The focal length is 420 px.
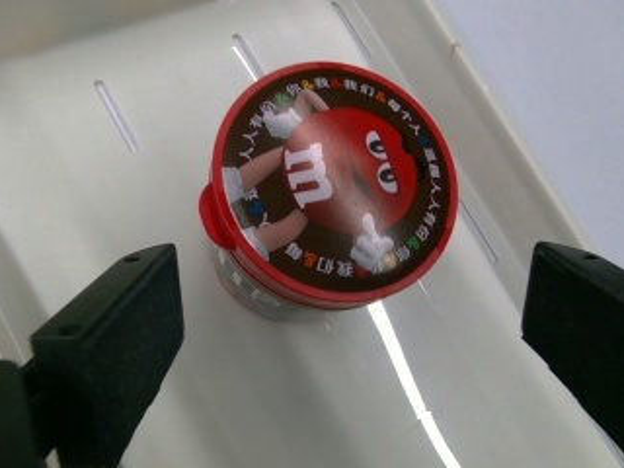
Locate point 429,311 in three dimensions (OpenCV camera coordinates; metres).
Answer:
(0.053, 0.034, 0.188)

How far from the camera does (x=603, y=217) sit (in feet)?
0.76

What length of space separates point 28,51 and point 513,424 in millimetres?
257

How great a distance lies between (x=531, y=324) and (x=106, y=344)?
3.38 inches

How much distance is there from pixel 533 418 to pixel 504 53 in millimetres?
193

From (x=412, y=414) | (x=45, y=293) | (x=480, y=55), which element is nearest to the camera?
(x=45, y=293)

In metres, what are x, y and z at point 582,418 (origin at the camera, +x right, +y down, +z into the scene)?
(0.125, 0.085, 0.193)

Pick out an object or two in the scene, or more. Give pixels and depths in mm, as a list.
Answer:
- tray (410, 381): 178 mm
- lid (336, 180): 104 mm

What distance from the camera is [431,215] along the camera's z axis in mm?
109

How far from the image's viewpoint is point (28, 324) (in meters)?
0.15

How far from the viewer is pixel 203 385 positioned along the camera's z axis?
0.521 feet

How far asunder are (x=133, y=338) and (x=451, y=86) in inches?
6.77

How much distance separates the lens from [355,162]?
106 mm

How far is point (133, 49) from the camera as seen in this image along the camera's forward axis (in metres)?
0.18

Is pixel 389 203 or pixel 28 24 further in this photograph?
pixel 28 24

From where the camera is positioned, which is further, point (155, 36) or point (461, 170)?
point (461, 170)

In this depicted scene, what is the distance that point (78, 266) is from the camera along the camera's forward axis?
0.16m

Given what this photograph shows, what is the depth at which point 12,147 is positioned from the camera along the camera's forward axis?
0.529 ft
